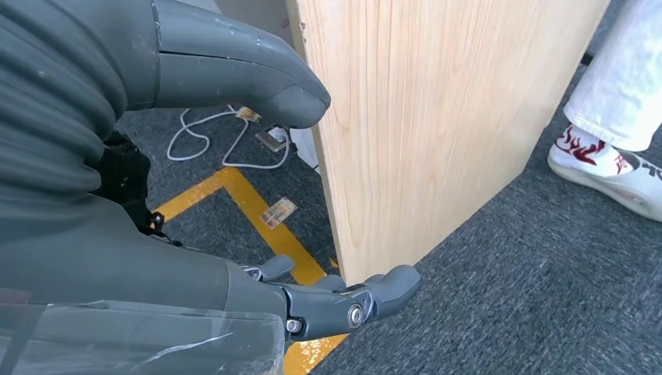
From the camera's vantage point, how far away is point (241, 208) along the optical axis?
0.874m

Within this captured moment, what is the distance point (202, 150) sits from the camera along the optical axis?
1015mm

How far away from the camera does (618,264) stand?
2.330 ft

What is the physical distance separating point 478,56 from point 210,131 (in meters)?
0.873

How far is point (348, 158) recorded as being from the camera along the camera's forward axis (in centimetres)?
34.9

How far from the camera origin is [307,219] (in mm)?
838

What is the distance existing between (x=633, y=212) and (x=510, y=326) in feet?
1.460

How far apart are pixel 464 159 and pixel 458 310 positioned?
31.8 centimetres

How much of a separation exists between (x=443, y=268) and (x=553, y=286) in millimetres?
224

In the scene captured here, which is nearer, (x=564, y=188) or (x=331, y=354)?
(x=331, y=354)

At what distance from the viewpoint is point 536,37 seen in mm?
460

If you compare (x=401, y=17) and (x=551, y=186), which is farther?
(x=551, y=186)

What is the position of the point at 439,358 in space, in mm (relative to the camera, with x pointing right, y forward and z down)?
(205, 624, 312)

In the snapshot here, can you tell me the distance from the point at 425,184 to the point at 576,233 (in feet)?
1.621

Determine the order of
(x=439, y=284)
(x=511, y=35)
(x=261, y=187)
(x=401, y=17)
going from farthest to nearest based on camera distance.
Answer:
(x=261, y=187), (x=439, y=284), (x=511, y=35), (x=401, y=17)

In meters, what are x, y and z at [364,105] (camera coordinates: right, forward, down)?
(0.033, 0.315, -0.081)

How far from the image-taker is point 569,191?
2.732ft

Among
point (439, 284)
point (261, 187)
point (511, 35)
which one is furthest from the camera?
point (261, 187)

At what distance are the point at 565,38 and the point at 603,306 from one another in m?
0.518

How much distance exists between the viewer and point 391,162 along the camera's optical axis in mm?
410

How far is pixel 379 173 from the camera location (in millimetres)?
407

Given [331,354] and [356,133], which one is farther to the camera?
[331,354]

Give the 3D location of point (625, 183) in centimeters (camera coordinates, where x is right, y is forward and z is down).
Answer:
(68.4, 76.9, -1.9)
